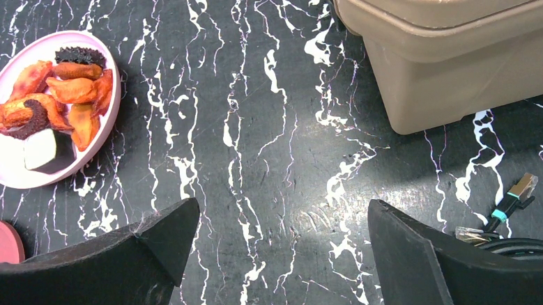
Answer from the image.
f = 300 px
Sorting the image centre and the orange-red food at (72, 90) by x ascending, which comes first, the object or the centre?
the object
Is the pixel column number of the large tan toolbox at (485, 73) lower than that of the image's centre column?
no
